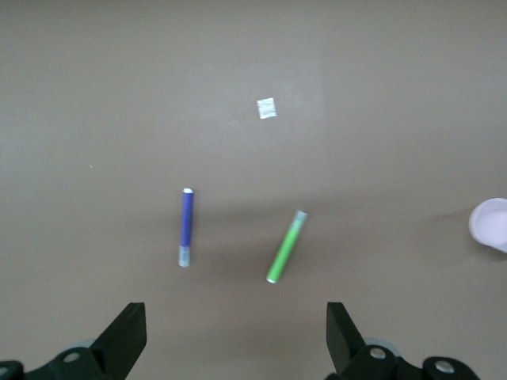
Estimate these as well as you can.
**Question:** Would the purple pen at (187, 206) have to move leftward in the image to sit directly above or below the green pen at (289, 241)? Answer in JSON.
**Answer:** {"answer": "no"}

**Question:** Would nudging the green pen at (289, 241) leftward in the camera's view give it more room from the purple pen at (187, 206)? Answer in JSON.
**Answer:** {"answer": "no"}

